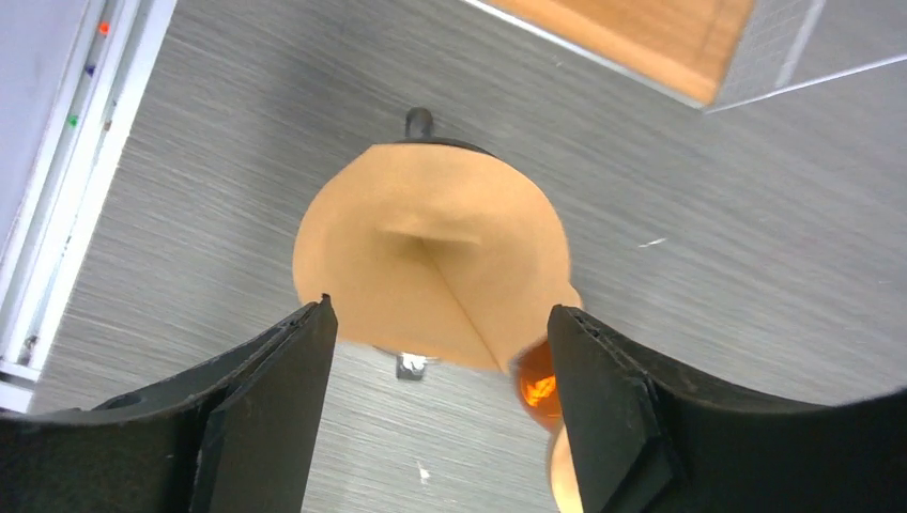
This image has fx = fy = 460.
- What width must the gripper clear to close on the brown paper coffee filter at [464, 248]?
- 11.7 centimeters
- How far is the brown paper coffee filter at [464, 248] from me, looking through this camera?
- 22.7 centimeters
